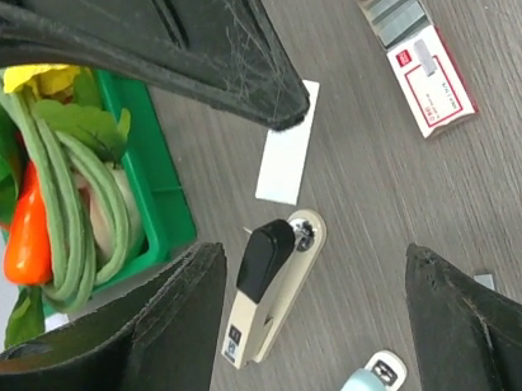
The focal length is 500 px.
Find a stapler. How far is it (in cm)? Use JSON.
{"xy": [282, 249], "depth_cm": 37.1}
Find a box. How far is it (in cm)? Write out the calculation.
Pixel: (421, 61)
Edge pixels: (388, 59), (438, 34)
Size in the image = √((438 − 388)² + (59 − 34)²) = 56 px
Actual size ≈ 3.8 cm
Distance from the camera = focal length × actual size ÷ size in the image = 500 × 3.8 ÷ 56 = 33.9 cm
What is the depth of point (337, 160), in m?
0.397
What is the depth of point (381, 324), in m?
0.388
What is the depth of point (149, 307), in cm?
9.4
